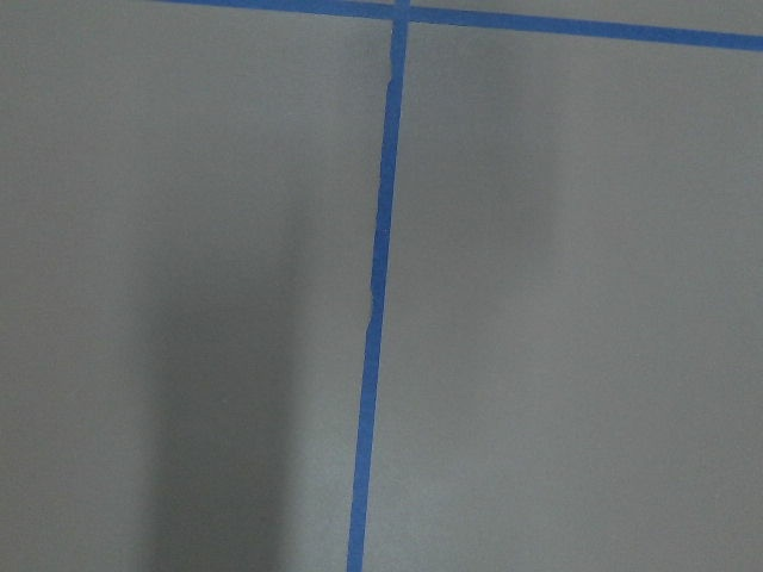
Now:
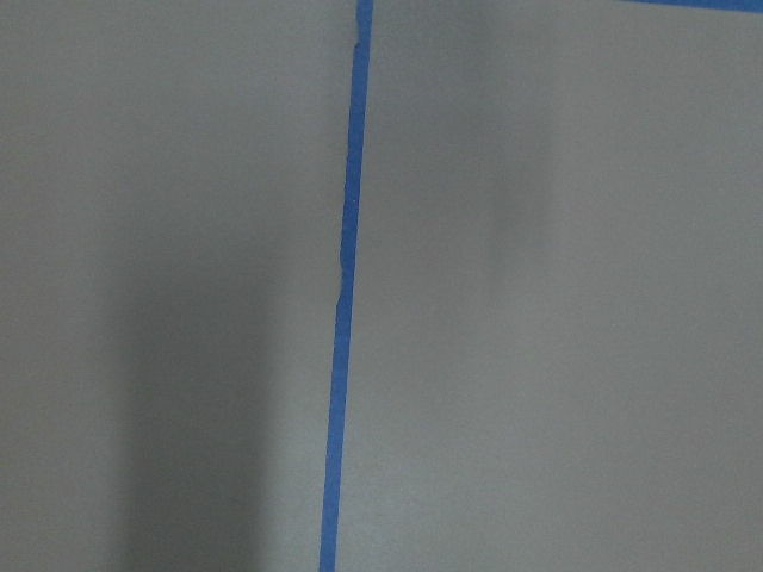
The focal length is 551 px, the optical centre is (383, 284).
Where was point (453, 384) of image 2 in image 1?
[478, 409]
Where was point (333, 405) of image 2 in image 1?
[361, 427]
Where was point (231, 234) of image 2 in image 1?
[267, 260]
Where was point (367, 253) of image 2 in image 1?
[397, 280]
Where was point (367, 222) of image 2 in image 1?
[397, 250]
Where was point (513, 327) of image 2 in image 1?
[537, 354]
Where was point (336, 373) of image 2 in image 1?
[365, 396]
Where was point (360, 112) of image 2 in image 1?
[392, 145]
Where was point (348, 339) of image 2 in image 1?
[377, 362]
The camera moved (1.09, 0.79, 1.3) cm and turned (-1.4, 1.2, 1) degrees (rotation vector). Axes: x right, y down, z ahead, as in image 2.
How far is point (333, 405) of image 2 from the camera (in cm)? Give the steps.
Same point in image 1: (361, 427)
Lens distortion: small
With the camera's turn undone = (361, 427) rotated by (1.4, -1.2, -1) degrees = (352, 413)
Shift in x = 352 - 333 = 19 px
Pixels from centre = 352 - 383 = -31 px
Depth = (focal length · move right - pixels from centre · move ahead) / shift = (551 · 1.09 - (-31) · 1.3) / 19 = (600.59 - (-40.3)) / 19 = 640.89 / 19 = 33.7 cm
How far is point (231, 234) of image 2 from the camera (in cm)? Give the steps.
Same point in image 1: (267, 260)
Lens distortion: small
With the camera's turn undone = (267, 260) rotated by (1.4, -1.2, -1) degrees = (254, 248)
Shift in x = 254 - 231 = 23 px
Pixels from centre = 254 - 383 = -129 px
Depth = (focal length · move right - pixels from centre · move ahead) / shift = (551 · 1.09 - (-129) · 1.3) / 23 = (600.59 - (-167.7)) / 23 = 768.29 / 23 = 33.4 cm
